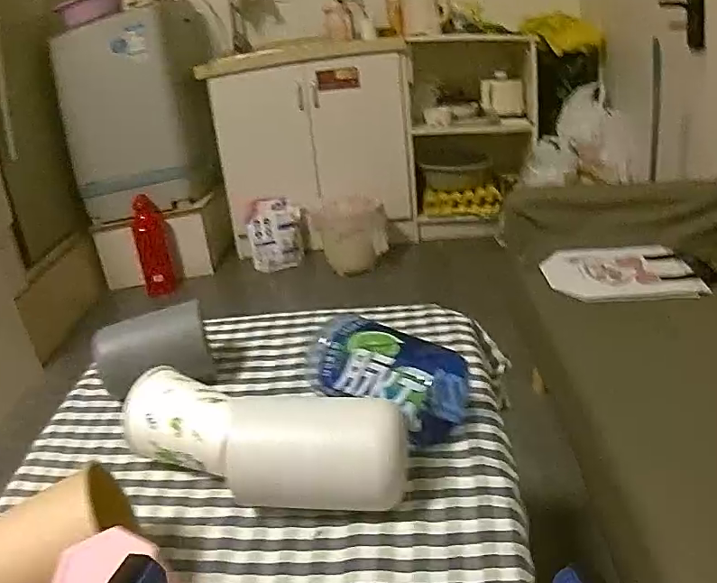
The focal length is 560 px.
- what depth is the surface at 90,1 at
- It's roughly 68.2 in from the lens.
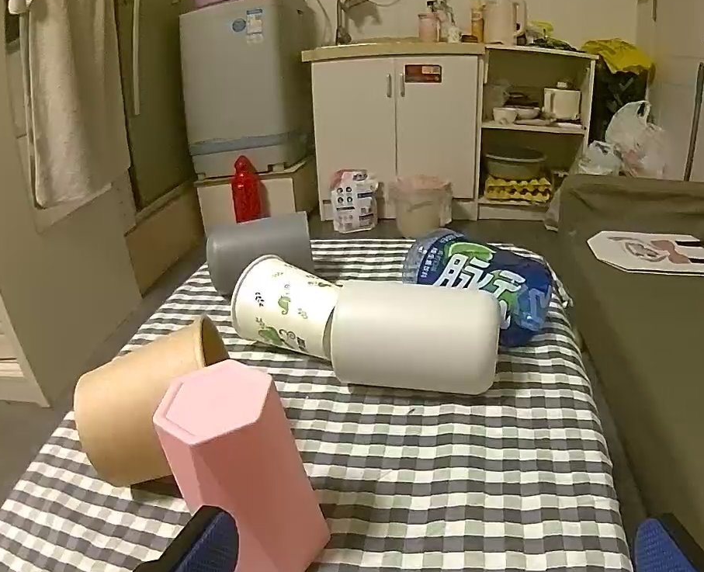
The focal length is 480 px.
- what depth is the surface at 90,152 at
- It's roughly 50.8 in from the lens.
